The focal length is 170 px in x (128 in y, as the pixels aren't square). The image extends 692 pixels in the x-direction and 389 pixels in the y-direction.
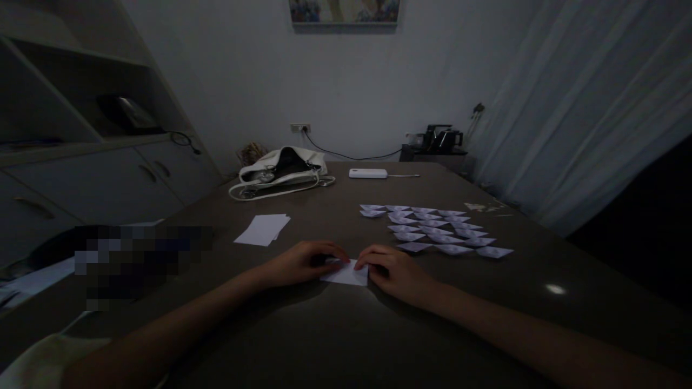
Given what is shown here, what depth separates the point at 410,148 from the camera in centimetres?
125.2

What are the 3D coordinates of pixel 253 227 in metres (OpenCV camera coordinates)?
(-0.213, 0.094, 0.383)

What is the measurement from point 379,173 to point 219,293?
60.0 cm

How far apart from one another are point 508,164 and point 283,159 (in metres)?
1.366

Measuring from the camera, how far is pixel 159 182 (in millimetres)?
927

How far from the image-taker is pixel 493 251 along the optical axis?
1.021 ft

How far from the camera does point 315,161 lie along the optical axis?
61.3cm

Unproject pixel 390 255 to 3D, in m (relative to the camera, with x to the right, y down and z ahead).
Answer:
(0.058, 0.111, 0.243)

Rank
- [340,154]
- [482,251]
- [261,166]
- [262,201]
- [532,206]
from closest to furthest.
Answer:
1. [482,251]
2. [261,166]
3. [262,201]
4. [532,206]
5. [340,154]

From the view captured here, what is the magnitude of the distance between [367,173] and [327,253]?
468 mm

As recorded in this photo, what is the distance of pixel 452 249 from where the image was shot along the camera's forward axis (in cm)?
31.6

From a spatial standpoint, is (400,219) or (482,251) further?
(400,219)

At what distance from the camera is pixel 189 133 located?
103.7cm

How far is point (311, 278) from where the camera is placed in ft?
0.811

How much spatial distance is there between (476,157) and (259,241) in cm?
165.0

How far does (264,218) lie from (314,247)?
8.41 inches

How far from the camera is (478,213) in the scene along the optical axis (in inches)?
17.86

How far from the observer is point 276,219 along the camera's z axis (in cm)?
41.1

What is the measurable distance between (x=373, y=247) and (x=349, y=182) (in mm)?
428

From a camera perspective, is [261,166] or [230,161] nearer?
[261,166]

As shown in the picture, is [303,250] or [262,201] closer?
[303,250]

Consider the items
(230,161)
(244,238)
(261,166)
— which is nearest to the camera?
(244,238)

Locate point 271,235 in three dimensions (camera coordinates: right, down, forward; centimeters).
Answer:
(-16.4, 10.9, 36.4)
